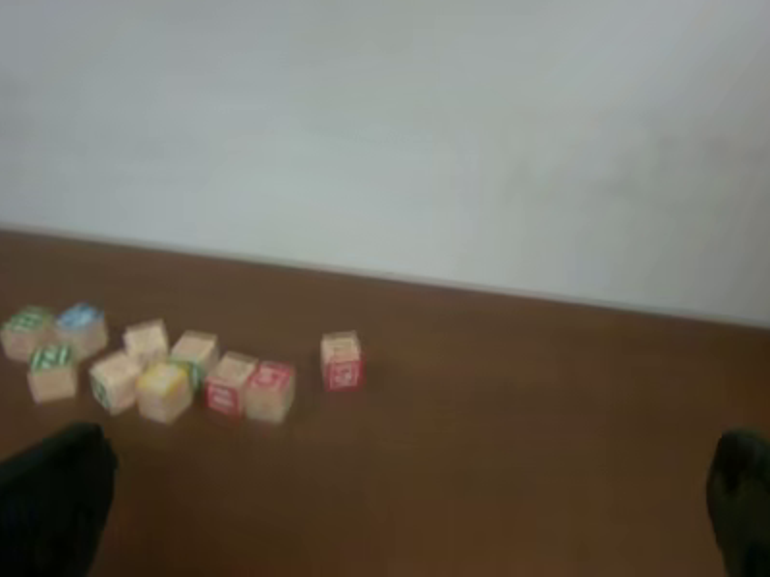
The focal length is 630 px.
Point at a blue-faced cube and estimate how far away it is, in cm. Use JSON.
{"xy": [51, 373], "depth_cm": 48.8}
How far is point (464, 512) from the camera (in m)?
0.42
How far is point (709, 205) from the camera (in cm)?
59.2
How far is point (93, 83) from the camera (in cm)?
64.5
